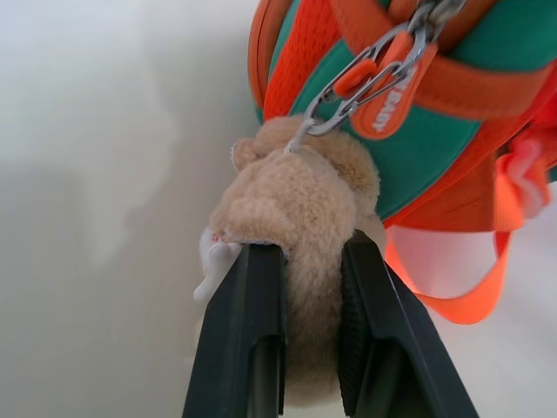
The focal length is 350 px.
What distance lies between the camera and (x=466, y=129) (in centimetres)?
8.1

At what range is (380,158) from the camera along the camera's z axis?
9.4 centimetres

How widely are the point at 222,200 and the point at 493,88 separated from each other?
0.07 meters

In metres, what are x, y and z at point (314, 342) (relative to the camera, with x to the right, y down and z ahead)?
(0.007, 0.027, 0.071)

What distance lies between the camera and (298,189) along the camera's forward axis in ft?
0.25

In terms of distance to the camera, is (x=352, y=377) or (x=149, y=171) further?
(x=149, y=171)

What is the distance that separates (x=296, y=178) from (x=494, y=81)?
48 millimetres

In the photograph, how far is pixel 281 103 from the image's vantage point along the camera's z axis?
0.356 feet

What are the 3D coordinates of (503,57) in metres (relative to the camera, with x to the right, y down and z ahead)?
(0.047, -0.032, 0.071)

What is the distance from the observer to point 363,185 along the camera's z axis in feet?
0.31

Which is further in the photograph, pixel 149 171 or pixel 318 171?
pixel 149 171

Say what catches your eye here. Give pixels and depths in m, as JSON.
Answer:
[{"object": "plush toy", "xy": [301, 204], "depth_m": 0.075}]

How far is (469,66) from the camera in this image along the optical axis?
7.4 cm

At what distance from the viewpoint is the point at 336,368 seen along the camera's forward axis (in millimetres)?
72

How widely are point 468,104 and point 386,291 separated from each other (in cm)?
4.7

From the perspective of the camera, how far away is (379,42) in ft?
0.24

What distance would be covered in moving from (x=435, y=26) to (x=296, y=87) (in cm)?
4.4

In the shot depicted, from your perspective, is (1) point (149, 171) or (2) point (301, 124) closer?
(2) point (301, 124)
